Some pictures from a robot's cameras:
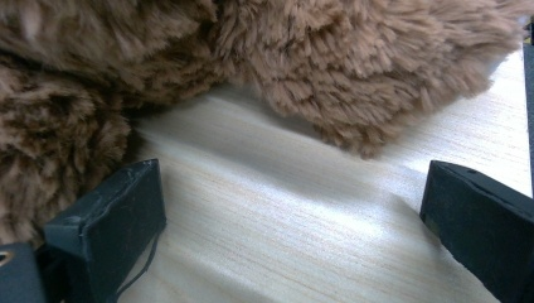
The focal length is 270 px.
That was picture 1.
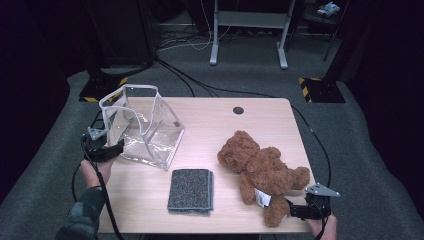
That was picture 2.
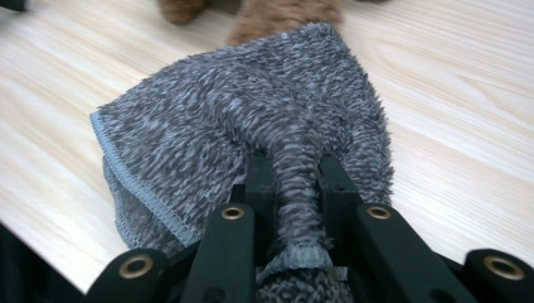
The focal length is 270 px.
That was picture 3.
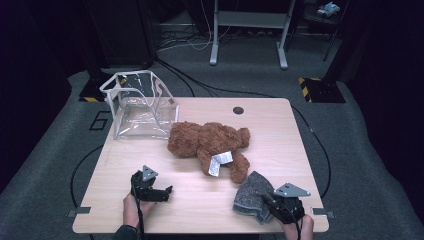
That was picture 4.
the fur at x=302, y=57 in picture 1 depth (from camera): 3.2 inches
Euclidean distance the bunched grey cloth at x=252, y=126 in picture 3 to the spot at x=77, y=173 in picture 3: 5.6 inches
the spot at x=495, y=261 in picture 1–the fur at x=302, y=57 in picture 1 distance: 2.8 inches
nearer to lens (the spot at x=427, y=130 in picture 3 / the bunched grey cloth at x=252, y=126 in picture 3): The bunched grey cloth at x=252, y=126 in picture 3
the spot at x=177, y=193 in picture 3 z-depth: 3.7 inches
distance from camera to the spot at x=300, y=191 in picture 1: 4.1 inches
